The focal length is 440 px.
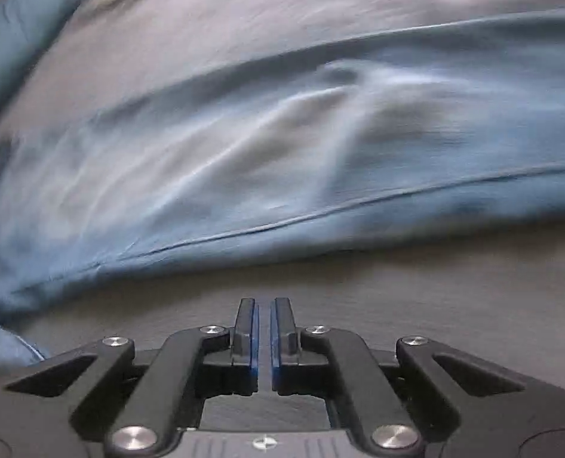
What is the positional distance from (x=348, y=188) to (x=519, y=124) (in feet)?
0.263

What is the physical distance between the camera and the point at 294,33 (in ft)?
0.957

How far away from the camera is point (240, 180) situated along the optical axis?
0.222 m

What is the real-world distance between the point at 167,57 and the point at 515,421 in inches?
15.51

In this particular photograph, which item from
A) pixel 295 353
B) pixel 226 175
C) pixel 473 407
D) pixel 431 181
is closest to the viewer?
pixel 473 407

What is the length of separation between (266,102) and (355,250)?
0.391ft

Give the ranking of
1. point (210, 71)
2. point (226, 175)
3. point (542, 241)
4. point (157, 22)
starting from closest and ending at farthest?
point (542, 241) < point (226, 175) < point (210, 71) < point (157, 22)

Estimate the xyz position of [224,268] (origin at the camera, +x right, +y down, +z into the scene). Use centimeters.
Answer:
(-2.6, 1.8, 20.2)

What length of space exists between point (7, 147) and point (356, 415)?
19.20 inches

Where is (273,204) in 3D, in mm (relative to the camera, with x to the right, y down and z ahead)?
(-4, -11, 202)

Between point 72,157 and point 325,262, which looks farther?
point 72,157

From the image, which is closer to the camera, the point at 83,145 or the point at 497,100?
the point at 497,100

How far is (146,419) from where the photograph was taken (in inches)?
2.44

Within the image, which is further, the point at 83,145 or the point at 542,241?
the point at 83,145

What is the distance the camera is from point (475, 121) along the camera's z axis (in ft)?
0.589

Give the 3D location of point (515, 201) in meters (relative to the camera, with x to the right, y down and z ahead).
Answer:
(0.086, -0.009, 0.150)

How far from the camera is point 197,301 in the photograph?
199mm

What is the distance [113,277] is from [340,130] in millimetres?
143

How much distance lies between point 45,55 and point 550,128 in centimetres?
80.6

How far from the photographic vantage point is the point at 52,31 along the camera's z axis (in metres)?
0.733

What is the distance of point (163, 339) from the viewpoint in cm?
19.4

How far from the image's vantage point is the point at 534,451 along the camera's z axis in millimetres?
52

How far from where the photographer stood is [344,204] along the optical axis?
18.2 cm
